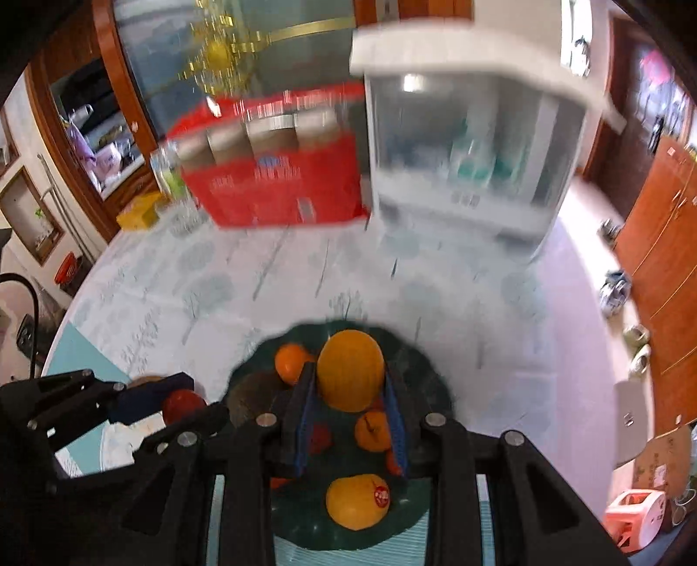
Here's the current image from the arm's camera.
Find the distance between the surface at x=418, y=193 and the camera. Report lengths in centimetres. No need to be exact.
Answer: 29
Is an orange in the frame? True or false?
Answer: True.
